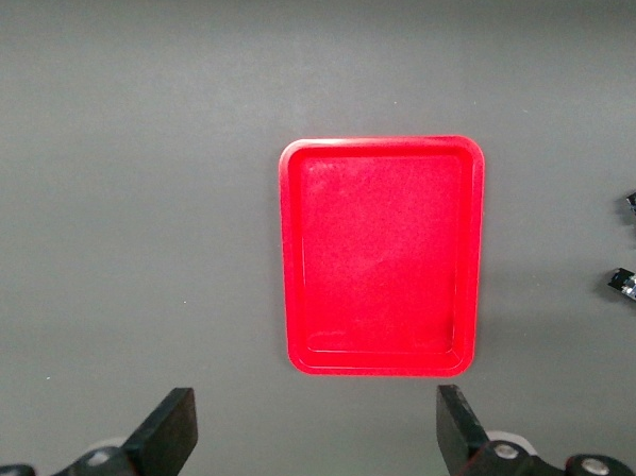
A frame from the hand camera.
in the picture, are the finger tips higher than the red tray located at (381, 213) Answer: no
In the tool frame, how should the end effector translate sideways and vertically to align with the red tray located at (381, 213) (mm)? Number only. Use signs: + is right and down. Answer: [62, -88]
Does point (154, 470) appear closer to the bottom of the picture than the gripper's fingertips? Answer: yes
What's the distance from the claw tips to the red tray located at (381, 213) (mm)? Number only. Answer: 430
